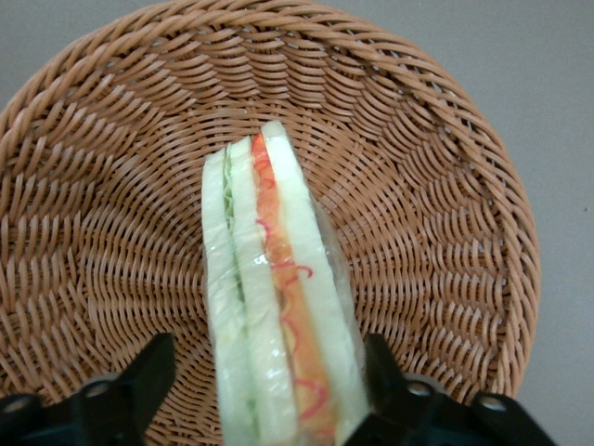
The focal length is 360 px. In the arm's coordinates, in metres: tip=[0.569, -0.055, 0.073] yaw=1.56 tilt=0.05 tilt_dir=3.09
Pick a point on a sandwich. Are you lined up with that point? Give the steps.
Sandwich: at (274, 306)
Where the gripper would land: (272, 343)
Offset right in the image ≈ 0.003 m
Offset up in the image ≈ 0.029 m
Image right, in the arm's axes = (cos(yaw), sin(yaw)) = (cos(1.56), sin(1.56)) = (0.011, 1.000)
Image up, in the arm's axes = (-sin(yaw), cos(yaw)) = (-1.000, 0.011)
Move = offset right × image right + offset up × image up = 0.003 × (0.011, 1.000) + 0.029 × (-1.000, 0.011) = (-0.029, 0.003) m
New position = tip + move = (0.569, -0.055) + (-0.029, 0.003) = (0.540, -0.052) m
Distance to move = √((-0.029)² + 0.003²) = 0.029 m
Lined up (within 0.02 m)? 0.029 ≥ 0.02, so no
